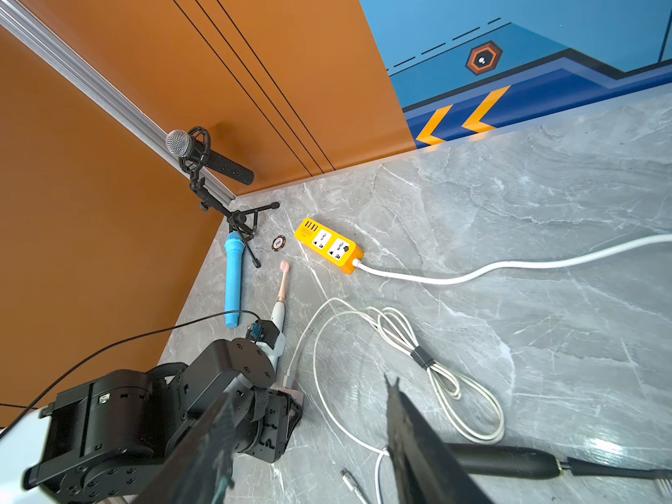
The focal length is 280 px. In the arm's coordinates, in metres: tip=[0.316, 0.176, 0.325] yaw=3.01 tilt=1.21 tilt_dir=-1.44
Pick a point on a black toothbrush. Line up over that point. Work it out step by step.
Black toothbrush: at (492, 460)
Spot straight below the gripper: (473, 460)
Error right in the image ≈ 0.017 m
Error up in the image ≈ -0.001 m
Image right, in the arm's axes = (cos(yaw), sin(yaw)) = (cos(3.01), sin(3.01)) = (-0.991, 0.131)
Image up, in the arm's axes = (-sin(yaw), cos(yaw)) = (-0.131, -0.991)
Move = error right * image right + error up * image up = 0.017 * (-0.991, 0.131) + (-0.001) * (-0.131, -0.991) = (-0.017, 0.003) m
Goal = tip + move = (0.316, 0.176) + (-0.017, 0.003) = (0.299, 0.179) m
Length of the move = sqrt((-0.017)^2 + 0.003^2) = 0.017 m
Lined up to begin with (within 0.02 m)? 0.017 < 0.02, so yes
